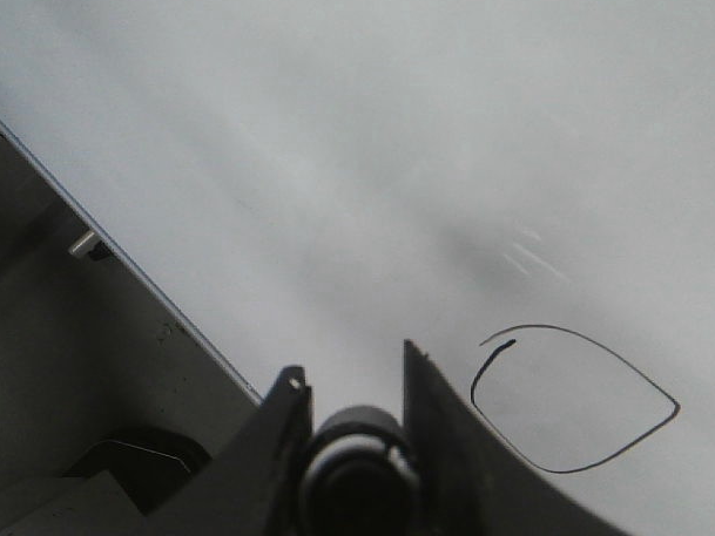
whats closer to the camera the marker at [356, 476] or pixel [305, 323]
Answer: marker at [356, 476]
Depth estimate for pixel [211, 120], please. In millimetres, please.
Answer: 346
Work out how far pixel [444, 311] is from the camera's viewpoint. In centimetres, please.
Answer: 29.6
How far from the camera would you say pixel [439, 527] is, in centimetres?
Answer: 6.4
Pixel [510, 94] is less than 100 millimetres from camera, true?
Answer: no
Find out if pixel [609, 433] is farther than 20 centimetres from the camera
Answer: yes
